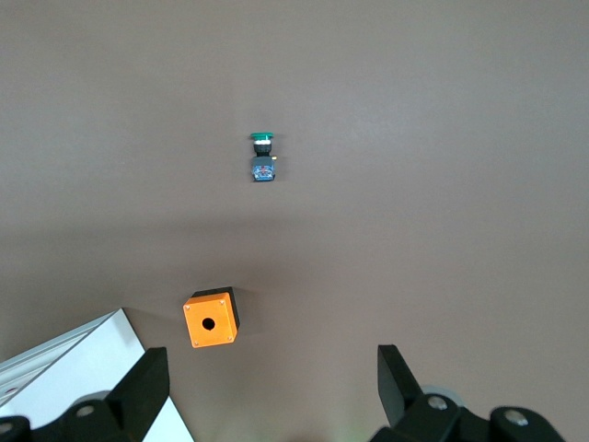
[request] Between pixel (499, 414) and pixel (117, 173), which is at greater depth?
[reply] pixel (117, 173)
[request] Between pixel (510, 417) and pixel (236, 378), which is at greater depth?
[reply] pixel (236, 378)
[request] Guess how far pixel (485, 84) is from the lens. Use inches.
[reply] 22.8
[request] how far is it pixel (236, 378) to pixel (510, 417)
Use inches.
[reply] 26.0
